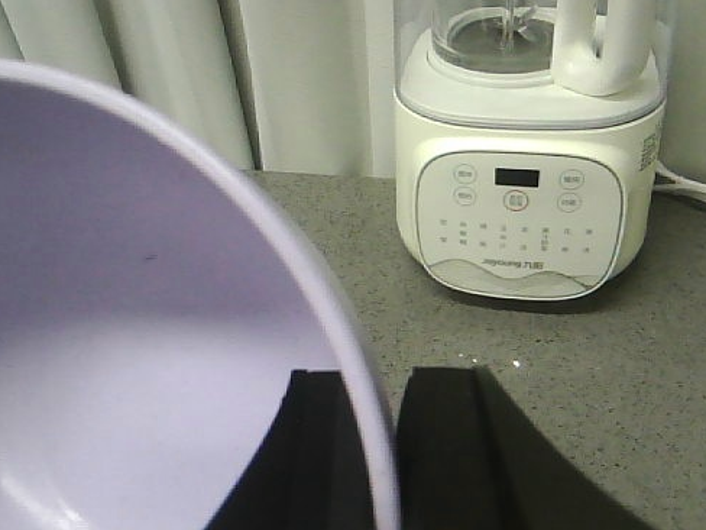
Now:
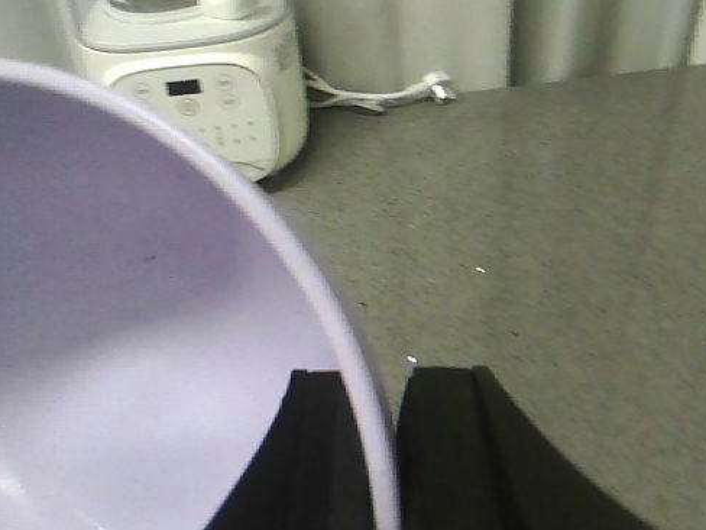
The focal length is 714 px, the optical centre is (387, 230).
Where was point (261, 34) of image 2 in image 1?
[629, 123]
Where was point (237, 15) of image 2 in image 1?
[603, 92]
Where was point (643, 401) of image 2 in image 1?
out of view
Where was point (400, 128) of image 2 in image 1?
out of view
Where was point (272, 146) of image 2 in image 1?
[608, 262]
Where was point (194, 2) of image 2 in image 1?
[546, 65]
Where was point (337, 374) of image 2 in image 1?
on the gripper
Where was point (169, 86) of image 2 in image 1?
[499, 172]
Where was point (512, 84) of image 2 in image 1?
out of view
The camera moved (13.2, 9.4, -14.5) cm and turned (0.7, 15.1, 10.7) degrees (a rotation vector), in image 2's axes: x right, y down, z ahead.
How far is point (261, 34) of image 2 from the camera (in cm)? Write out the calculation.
In image 1: (629, 123)
Lens distortion: small
Corrected for the turn = (629, 123) rotated by (-0.7, -15.1, -10.7) degrees = (411, 113)
Parallax in x = 411 - 261 = 150 px
Pixels from centre = 411 - 387 = 24 px
Depth = (focal length · move right - pixels from centre · move ahead) / parallax = (714 · 13.2 - 24 · (-14.5)) / 150 = (9424.8 - (-348)) / 150 = 9772.8 / 150 = 65.2 cm
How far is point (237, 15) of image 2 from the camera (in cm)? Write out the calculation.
In image 1: (603, 92)
Lens distortion: small
Corrected for the turn = (603, 92) rotated by (-0.7, -15.1, -10.7) degrees = (382, 87)
Parallax in x = 382 - 237 = 145 px
Pixels from centre = 382 - 387 = -5 px
Depth = (focal length · move right - pixels from centre · move ahead) / parallax = (714 · 13.2 - (-5) · (-14.5)) / 145 = (9424.8 - 72.5) / 145 = 9352.3 / 145 = 64.5 cm
